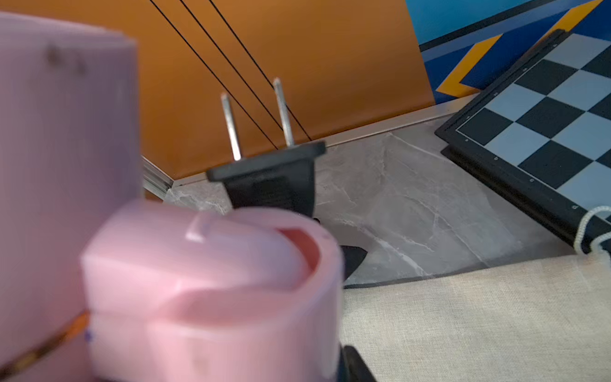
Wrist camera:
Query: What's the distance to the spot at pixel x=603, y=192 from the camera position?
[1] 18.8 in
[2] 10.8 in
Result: 2
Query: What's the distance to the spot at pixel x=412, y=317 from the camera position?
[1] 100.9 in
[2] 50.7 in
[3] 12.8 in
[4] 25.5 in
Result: 3
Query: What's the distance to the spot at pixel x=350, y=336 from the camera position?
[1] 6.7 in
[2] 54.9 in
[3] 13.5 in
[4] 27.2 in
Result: 3
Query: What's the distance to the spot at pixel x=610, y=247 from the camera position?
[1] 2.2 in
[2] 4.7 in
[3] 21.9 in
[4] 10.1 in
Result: 4
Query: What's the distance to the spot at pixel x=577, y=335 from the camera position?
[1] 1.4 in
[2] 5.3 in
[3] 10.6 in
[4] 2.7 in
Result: 3
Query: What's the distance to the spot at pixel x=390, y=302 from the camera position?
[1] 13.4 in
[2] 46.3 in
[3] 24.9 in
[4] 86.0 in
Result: 1
